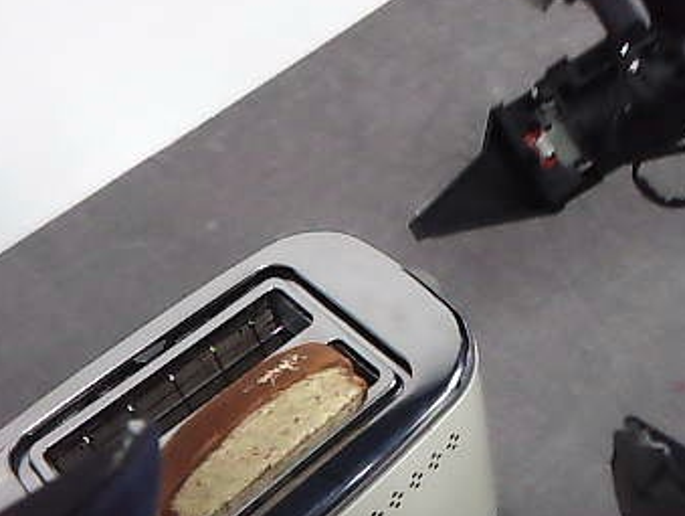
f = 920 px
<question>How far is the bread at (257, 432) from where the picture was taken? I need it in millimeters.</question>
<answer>Somewhere near 390 mm.</answer>
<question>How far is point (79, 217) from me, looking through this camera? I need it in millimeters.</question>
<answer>The depth is 847 mm.</answer>
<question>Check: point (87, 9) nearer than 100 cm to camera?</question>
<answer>Yes.</answer>
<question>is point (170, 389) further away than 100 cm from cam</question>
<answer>No.</answer>
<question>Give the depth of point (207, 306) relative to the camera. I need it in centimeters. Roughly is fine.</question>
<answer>Around 50 cm.</answer>
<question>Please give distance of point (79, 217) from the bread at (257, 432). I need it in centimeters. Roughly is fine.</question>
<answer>roughly 51 cm</answer>
